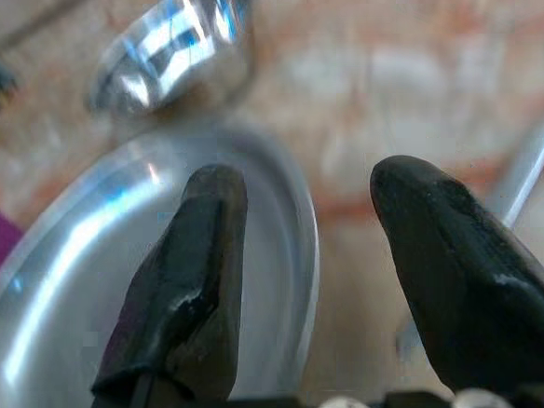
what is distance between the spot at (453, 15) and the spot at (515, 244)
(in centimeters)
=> 19
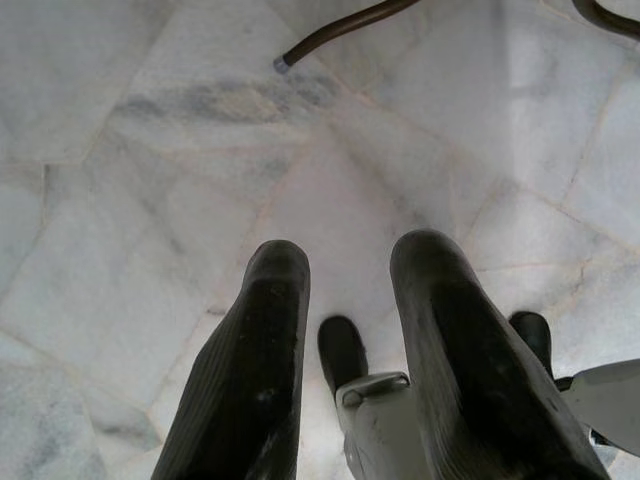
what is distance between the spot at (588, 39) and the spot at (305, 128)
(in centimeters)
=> 49
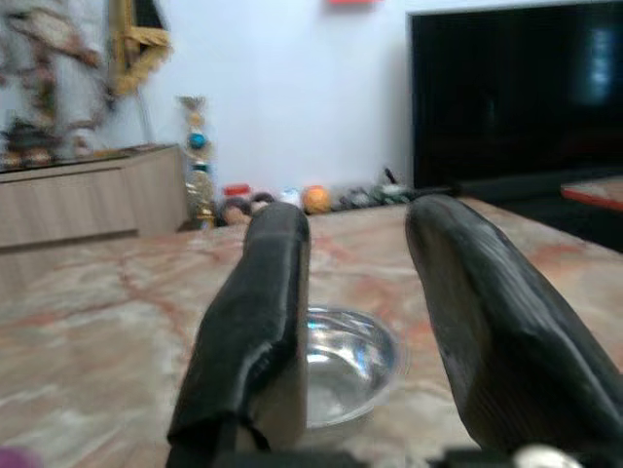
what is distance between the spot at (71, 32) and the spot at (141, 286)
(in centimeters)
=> 97
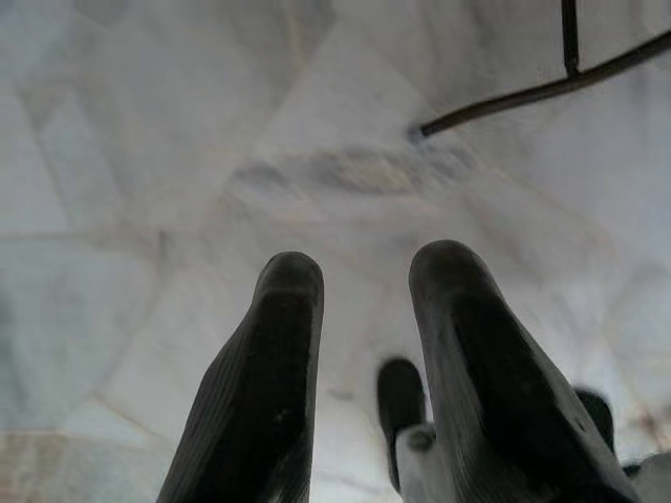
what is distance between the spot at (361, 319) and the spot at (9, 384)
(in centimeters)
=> 55
